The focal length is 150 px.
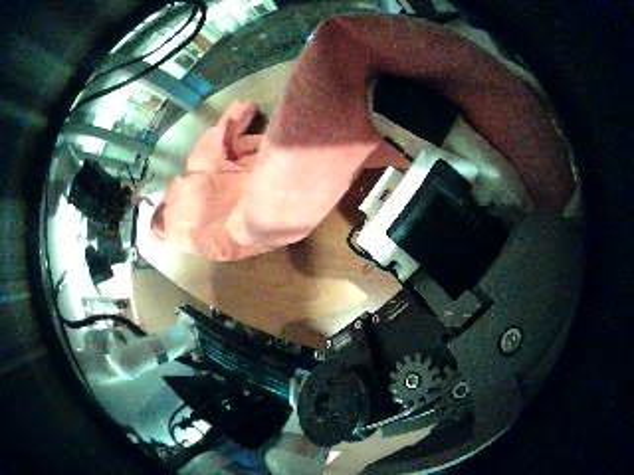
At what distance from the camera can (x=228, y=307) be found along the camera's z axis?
0.239 metres

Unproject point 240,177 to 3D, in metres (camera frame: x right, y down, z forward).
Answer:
(-0.121, -0.097, 0.231)

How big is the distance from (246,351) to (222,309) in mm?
151

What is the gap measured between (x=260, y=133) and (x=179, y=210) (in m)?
0.261

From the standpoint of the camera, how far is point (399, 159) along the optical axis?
0.168 m

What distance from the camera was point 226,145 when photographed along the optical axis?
22.3 cm

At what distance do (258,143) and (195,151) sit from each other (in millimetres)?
232

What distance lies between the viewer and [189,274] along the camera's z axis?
0.926 feet

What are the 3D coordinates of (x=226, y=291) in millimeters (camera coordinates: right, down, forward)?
(-156, 107, 241)

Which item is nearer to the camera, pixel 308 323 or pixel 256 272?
pixel 308 323

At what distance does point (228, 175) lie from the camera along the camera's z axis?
242 mm

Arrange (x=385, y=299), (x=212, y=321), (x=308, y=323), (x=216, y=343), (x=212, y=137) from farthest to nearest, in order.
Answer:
1. (x=212, y=321)
2. (x=216, y=343)
3. (x=212, y=137)
4. (x=308, y=323)
5. (x=385, y=299)

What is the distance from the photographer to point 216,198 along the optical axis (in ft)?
0.798

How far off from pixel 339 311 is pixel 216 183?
0.304 m

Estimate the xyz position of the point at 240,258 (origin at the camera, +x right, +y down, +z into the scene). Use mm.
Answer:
(-119, 41, 234)

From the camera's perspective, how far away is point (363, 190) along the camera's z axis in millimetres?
182

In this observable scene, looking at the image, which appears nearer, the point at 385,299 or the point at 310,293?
the point at 385,299

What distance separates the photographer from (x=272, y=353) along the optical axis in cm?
29.0

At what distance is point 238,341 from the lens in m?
0.314

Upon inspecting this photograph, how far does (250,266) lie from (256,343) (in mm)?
253

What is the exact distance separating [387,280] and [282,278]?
14.1 cm

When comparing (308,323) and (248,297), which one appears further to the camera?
(248,297)

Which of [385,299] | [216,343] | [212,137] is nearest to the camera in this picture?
[385,299]
